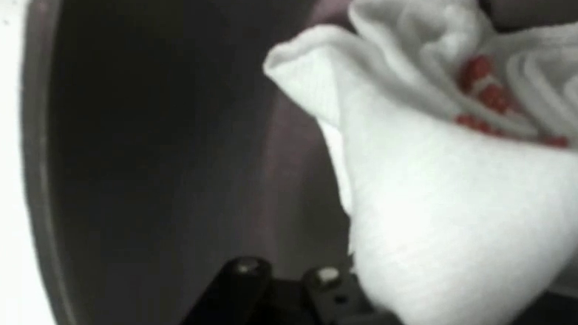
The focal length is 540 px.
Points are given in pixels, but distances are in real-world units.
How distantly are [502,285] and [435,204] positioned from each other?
0.021 m

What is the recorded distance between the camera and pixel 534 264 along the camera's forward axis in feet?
0.354

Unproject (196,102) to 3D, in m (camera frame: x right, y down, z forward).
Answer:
(-0.026, -0.017, 0.155)

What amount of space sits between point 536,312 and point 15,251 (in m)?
0.202

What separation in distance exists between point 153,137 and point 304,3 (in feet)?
0.179

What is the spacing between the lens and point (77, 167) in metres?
0.133

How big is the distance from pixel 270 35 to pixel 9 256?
0.511ft

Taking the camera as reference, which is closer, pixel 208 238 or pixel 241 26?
pixel 241 26

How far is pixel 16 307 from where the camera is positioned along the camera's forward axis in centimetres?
24.2

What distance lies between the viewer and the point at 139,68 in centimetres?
13.6

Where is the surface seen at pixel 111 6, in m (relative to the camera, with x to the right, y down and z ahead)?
(-0.038, -0.034, 0.121)

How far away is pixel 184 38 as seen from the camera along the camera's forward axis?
0.142 metres

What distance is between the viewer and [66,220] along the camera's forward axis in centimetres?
13.5

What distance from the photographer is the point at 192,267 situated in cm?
17.8

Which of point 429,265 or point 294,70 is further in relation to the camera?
point 294,70

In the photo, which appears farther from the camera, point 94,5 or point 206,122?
point 206,122

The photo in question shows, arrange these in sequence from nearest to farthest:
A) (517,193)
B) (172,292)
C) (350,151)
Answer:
1. (517,193)
2. (350,151)
3. (172,292)

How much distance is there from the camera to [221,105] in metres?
0.159

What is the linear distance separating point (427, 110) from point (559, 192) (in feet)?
0.108

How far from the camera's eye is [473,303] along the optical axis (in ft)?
0.353

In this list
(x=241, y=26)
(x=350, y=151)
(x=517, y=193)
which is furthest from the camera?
(x=241, y=26)

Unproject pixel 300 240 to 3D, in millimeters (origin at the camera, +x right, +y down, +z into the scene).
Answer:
(4, 26, 179)

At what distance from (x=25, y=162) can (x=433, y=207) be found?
9.2 cm
